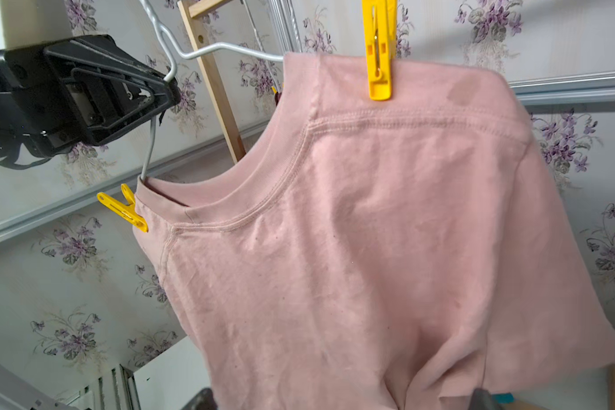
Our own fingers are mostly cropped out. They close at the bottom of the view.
Input: For alignment with the yellow clothespin at pixel (123, 209), what lateral step should the arm take?
A. right by 23.1 centimeters
B. left by 23.1 centimeters
Output: B
Input: 18 centimeters forward along the gripper axis — would that still leave it short of the yellow clothespin at pixel (123, 209)?
A. No
B. Yes
Output: B
Input: What distance separates the dusty pink cloth t-shirt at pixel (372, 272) from the camera?
A. 5.0 centimeters
B. 10.8 centimeters
C. 2.3 centimeters
D. 23.6 centimeters
Output: D
